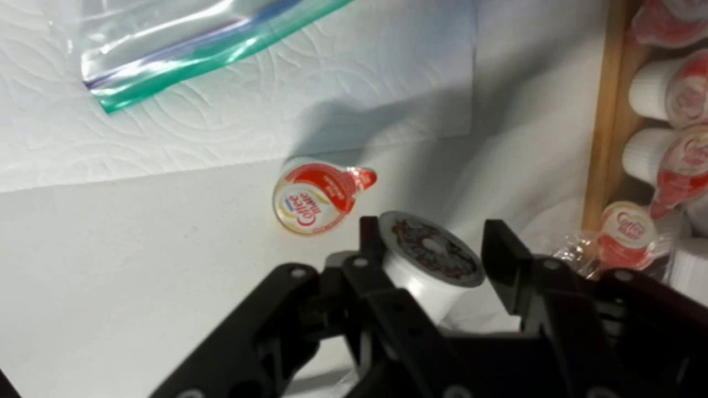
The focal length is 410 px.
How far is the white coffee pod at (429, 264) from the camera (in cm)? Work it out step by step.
Physical size ~ 4.7 cm
Edge pixels: (380, 216), (461, 295)
Size in the image = sqrt((461 - 380)**2 + (295 - 216)**2) = 113 px
Depth = focal length * physical size / size in the image = 410 * 4.7 / 113 = 17.1 cm
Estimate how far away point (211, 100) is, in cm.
17.7
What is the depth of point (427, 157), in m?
0.204
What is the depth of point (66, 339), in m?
0.201
